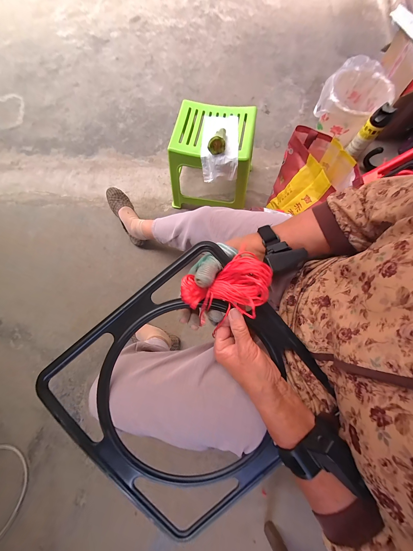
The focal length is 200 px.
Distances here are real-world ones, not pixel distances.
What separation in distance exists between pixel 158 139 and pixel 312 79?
2.682ft

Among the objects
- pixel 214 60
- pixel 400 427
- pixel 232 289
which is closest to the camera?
pixel 400 427

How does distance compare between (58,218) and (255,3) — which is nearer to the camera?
(58,218)

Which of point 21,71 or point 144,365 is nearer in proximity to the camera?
point 144,365

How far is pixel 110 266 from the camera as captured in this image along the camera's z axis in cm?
88.5

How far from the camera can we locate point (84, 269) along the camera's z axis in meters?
0.884

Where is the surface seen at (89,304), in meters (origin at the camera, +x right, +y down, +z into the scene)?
(-0.497, 0.121, 0.838)

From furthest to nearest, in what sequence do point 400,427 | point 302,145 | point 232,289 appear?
point 302,145 > point 232,289 > point 400,427

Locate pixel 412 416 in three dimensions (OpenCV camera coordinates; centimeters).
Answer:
(16.7, 11.4, 16.0)

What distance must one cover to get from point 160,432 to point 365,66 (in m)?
1.257

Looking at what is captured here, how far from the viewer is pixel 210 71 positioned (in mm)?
1057

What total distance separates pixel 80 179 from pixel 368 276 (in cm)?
120.6

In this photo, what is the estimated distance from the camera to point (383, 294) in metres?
0.189

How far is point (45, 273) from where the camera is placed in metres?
0.877

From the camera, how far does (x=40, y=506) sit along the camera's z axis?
27.30 inches

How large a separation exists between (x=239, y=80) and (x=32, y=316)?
1509 millimetres

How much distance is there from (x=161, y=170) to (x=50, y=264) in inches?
26.66

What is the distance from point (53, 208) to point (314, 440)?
3.962ft

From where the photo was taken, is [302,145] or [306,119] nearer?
[302,145]

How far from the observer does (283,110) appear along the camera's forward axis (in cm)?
100.3

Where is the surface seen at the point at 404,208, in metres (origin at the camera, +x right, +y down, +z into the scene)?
(0.226, -0.076, 0.225)

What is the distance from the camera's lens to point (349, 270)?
24.2 cm

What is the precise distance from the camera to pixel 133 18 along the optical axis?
3.815ft
